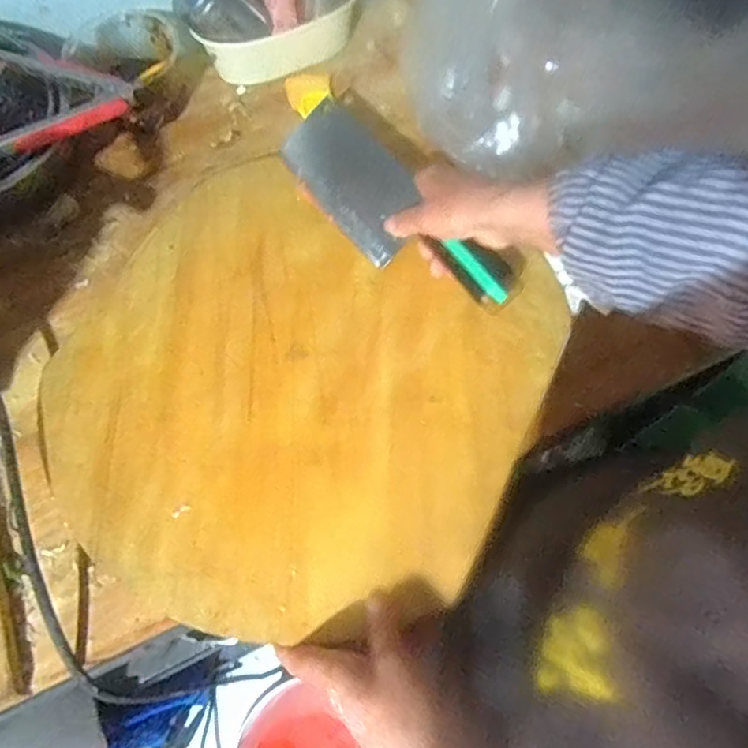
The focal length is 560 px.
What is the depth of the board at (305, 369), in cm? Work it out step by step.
Edges: (47, 362), (488, 532)
Actual span ≈ 36.9 cm
Apparent span = √((488 − 47)² + (532 − 362)²) = 473 px
Depth = focal length × actual span / apparent span = 560 × 36.9 / 473 = 43.7 cm
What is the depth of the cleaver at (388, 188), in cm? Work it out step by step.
Edges: (307, 116), (498, 303)
Actual span ≈ 23.0 cm
Apparent span = √((498 − 307)² + (303 − 116)²) = 267 px
Depth = focal length × actual span / apparent span = 560 × 23.0 / 267 = 48.2 cm
